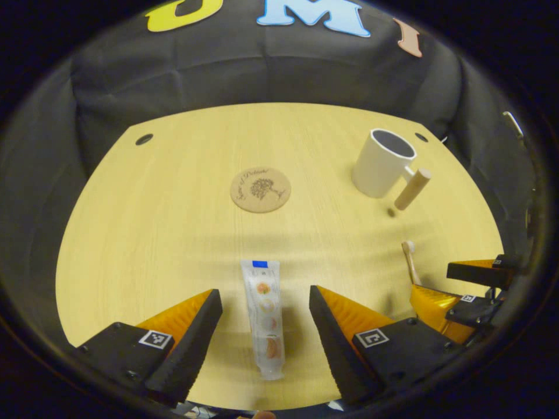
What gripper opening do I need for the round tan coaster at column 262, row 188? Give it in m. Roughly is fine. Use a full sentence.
In reality, the round tan coaster at column 262, row 188 is 0.09 m wide.
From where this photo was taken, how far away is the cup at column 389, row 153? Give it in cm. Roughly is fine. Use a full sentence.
Looking through the camera, the cup at column 389, row 153 is about 20 cm away.
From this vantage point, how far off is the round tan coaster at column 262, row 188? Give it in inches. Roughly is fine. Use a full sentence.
In this image, the depth of the round tan coaster at column 262, row 188 is roughly 11 in.
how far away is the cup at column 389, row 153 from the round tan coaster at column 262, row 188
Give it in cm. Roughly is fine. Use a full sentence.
As the crow flies, the round tan coaster at column 262, row 188 to the cup at column 389, row 153 is 20 cm.
